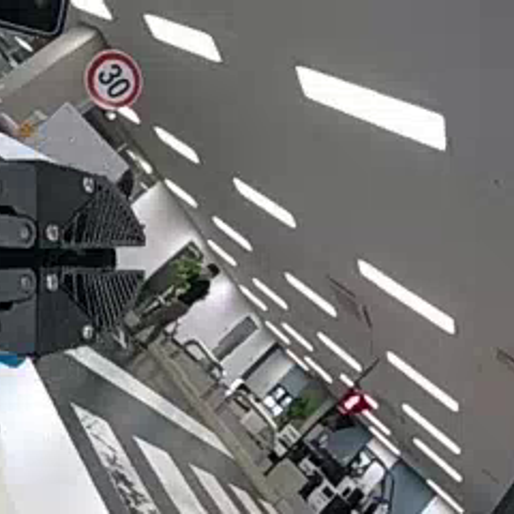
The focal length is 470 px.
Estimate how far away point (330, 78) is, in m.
3.15
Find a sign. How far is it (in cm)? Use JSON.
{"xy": [114, 69], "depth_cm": 383.0}
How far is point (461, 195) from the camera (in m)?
3.05
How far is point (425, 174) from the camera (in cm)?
319.4
